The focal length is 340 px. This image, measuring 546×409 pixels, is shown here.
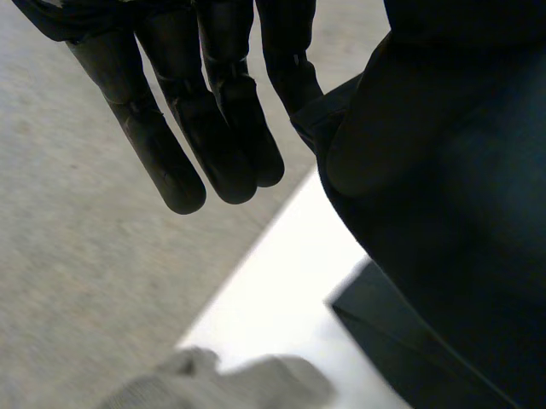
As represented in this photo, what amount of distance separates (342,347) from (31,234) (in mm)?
481

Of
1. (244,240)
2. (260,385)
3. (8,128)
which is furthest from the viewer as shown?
(244,240)

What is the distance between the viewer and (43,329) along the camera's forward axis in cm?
50.6

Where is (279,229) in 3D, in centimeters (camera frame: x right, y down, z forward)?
(1.0, 4.0, 60.0)

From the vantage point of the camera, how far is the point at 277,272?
1.593 feet

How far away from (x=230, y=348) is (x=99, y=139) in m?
0.384

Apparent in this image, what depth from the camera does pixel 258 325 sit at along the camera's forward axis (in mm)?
423

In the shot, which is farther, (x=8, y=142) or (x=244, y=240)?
(x=244, y=240)

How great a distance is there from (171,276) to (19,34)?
43.5 centimetres

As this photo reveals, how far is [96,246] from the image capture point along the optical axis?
1.753 ft

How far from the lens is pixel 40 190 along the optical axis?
504mm

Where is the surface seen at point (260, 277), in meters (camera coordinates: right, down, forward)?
(-0.020, 0.108, 0.516)

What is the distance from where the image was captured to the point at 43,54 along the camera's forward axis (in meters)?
0.506

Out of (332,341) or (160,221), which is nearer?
(332,341)

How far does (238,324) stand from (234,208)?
22.9cm

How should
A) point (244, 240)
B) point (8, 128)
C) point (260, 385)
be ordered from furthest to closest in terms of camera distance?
1. point (244, 240)
2. point (8, 128)
3. point (260, 385)

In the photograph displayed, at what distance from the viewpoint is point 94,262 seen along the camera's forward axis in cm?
53.3

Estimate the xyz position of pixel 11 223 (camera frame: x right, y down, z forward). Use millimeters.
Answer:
(-387, 24, 490)

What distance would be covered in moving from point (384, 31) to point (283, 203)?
47.2 centimetres

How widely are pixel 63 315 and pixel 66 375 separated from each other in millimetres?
94

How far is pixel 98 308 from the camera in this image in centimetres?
53.5

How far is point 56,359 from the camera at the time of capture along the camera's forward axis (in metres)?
0.513

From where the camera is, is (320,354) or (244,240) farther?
(244,240)
